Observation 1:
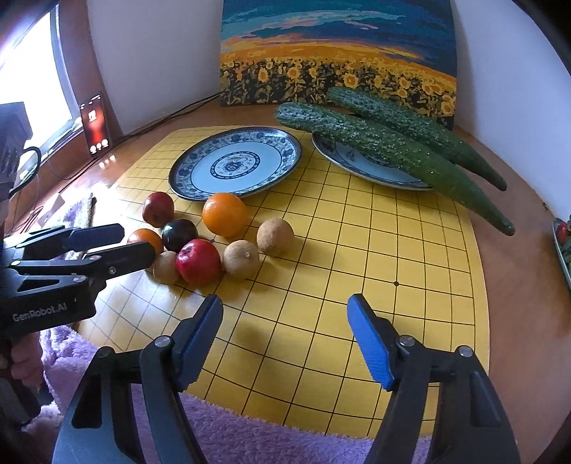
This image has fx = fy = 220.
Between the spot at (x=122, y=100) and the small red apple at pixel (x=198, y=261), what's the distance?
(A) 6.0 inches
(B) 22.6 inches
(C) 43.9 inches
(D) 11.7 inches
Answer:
B
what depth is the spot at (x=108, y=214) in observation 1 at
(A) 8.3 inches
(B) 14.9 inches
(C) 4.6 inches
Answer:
A
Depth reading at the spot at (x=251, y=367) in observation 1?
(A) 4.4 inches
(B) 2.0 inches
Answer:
A
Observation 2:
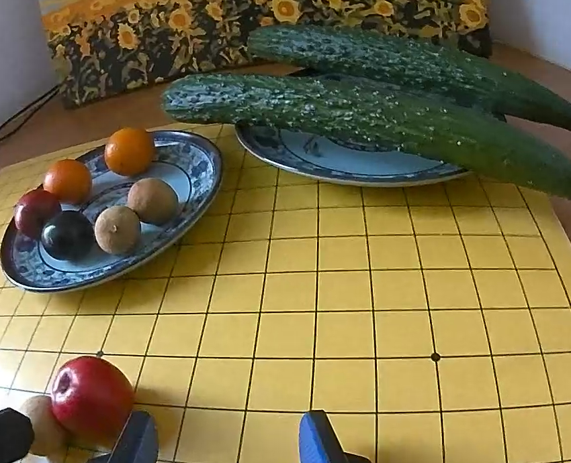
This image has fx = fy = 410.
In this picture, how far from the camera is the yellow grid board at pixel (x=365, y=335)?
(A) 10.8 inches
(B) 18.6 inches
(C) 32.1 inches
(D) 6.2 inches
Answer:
D
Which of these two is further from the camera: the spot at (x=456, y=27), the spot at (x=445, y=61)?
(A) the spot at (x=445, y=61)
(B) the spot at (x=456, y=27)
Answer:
B
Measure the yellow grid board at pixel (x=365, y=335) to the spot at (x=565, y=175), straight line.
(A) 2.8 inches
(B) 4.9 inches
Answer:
B
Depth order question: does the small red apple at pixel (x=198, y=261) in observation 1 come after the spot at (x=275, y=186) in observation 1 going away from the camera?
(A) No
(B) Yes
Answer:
A
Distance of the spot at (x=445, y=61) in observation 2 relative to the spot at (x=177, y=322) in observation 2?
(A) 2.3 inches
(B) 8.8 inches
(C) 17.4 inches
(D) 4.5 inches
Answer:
B
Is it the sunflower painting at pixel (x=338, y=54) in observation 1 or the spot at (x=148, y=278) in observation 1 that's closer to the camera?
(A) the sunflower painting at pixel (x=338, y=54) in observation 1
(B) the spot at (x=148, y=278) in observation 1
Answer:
B
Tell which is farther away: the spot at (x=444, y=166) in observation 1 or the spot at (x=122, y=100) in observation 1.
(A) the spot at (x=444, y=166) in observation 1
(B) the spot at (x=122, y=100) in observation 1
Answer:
B
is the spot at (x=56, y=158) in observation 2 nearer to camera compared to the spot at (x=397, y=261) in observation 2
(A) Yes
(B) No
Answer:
B
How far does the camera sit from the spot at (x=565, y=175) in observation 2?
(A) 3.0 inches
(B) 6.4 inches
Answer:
B
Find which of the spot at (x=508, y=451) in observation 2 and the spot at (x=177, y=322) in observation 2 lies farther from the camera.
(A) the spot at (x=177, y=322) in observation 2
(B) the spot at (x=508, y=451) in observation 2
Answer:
A
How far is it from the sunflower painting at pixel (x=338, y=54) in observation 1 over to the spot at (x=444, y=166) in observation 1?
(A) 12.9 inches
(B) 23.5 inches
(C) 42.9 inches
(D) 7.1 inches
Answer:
A
